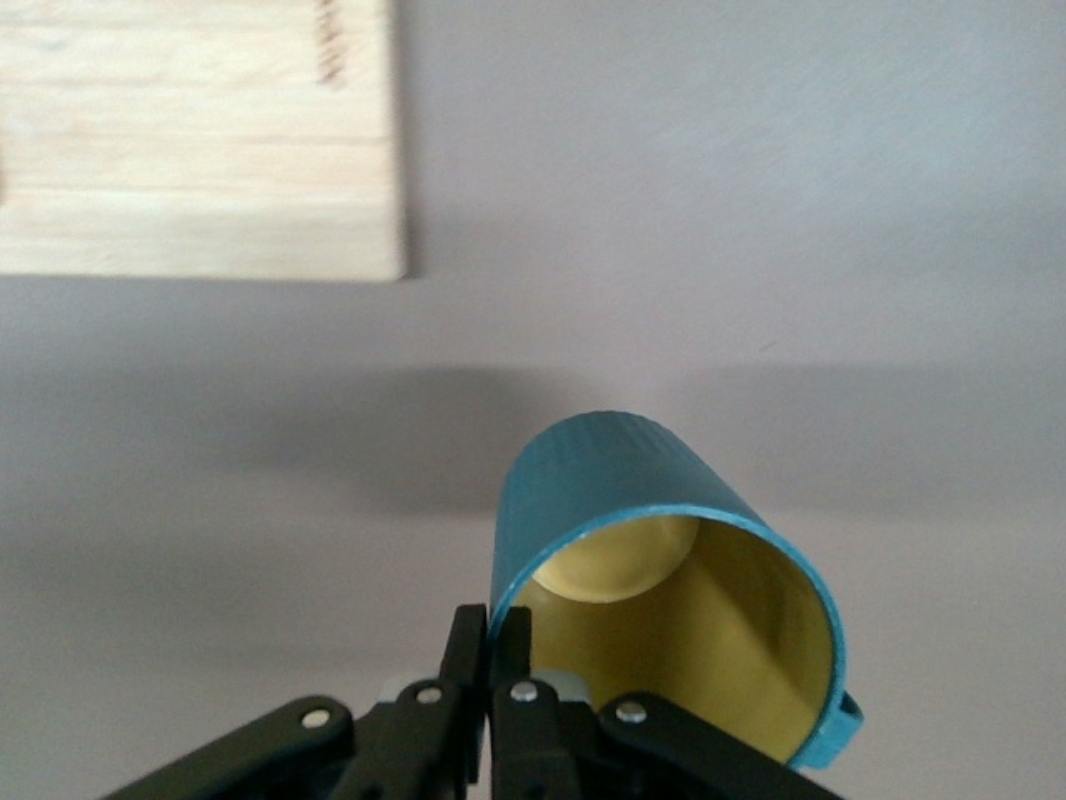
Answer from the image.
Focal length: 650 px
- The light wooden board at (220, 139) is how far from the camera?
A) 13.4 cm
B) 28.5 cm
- B
